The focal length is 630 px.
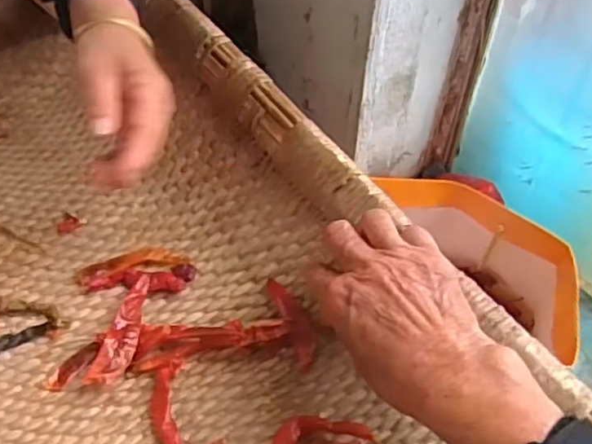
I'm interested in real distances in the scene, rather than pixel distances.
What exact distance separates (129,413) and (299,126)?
0.233 metres

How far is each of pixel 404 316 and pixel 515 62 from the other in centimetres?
66.6

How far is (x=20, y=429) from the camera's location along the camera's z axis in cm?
39.6

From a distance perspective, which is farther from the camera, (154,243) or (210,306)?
(154,243)

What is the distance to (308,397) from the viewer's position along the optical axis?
1.342 feet

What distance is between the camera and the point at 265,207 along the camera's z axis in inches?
19.29

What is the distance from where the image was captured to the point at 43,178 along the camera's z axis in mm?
567

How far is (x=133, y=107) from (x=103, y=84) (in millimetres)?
25

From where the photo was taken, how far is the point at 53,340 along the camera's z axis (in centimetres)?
44.0

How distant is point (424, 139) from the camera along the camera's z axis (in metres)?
1.048

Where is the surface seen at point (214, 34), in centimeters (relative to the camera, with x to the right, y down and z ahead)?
(-7.0, -16.1, 54.0)

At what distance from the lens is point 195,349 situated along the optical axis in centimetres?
42.9

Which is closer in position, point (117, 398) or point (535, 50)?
point (117, 398)

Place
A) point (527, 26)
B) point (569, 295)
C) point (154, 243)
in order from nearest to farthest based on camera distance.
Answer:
point (154, 243), point (569, 295), point (527, 26)

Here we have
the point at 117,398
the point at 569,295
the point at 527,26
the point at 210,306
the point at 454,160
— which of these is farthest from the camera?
the point at 454,160

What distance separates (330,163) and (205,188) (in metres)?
0.122

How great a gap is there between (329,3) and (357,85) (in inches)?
4.41

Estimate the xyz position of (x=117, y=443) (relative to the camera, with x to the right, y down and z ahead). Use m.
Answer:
(-0.109, 0.136, 0.390)

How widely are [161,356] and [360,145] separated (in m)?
0.562

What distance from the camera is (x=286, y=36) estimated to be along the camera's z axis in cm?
93.6

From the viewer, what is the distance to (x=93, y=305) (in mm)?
467

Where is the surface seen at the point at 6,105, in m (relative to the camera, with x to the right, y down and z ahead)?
(-0.284, -0.114, 0.620)
